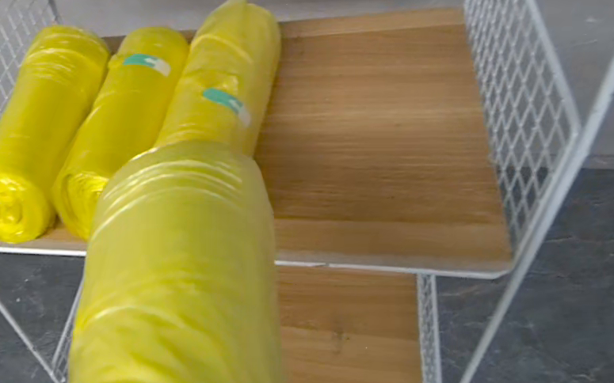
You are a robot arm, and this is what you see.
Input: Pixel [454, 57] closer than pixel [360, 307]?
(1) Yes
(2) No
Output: (1) Yes
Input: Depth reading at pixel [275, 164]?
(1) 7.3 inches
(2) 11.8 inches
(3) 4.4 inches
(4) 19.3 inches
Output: (2) 11.8 inches
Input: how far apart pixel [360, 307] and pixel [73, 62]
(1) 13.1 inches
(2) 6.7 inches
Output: (1) 13.1 inches
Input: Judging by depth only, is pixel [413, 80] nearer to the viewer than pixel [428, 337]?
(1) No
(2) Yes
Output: (2) Yes
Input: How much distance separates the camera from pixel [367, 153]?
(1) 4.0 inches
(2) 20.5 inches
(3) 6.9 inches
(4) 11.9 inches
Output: (4) 11.9 inches
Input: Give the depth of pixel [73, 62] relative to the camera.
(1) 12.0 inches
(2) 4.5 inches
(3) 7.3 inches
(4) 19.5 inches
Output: (1) 12.0 inches
